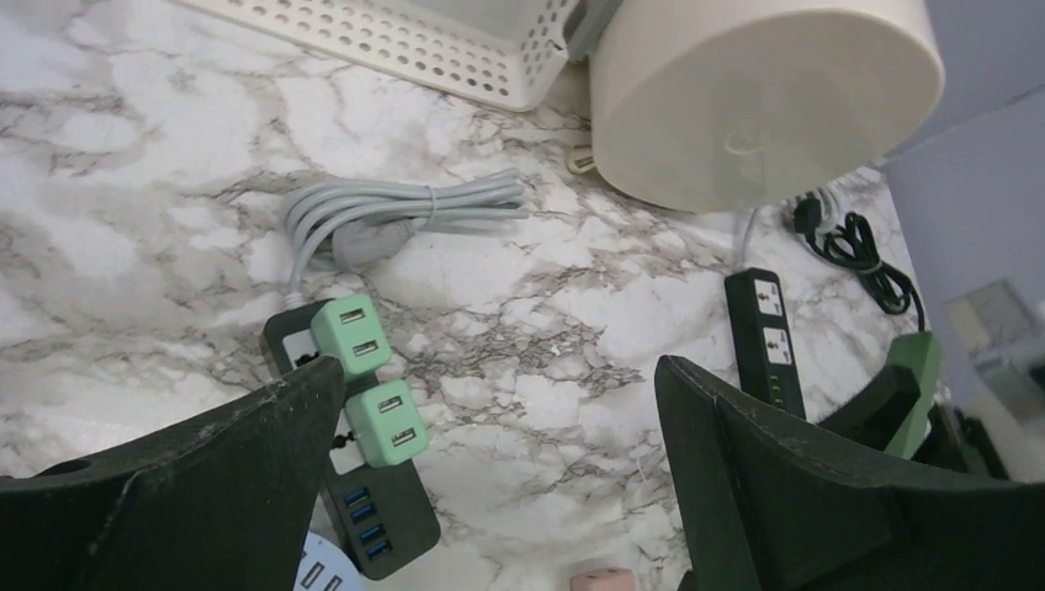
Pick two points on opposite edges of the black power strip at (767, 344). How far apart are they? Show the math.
Actual span ≈ 5.7 cm
Edge pixels: (734, 350), (790, 341)
Span in the image = √((790 - 734)² + (350 - 341)²) = 57 px
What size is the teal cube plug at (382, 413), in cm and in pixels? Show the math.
Actual span ≈ 4.0 cm
Edge pixels: (372, 388), (402, 462)
Span in the image = √((402 - 372)² + (462 - 388)²) = 80 px
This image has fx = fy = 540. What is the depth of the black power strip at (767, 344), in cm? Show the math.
Distance from the camera = focal length · actual span / span in the image = 540 · 5.7 / 57 = 54.0 cm
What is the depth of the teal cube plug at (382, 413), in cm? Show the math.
Distance from the camera = focal length · actual span / span in the image = 540 · 4.0 / 80 = 27.0 cm
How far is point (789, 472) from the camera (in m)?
0.078
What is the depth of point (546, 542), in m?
0.373
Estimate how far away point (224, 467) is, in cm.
8.8
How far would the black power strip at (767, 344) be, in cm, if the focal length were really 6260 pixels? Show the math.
Distance from the camera = focal length · actual span / span in the image = 6260 · 5.7 / 57 = 626.0 cm
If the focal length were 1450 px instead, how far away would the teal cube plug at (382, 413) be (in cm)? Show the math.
Distance from the camera = focal length · actual span / span in the image = 1450 · 4.0 / 80 = 72.5 cm
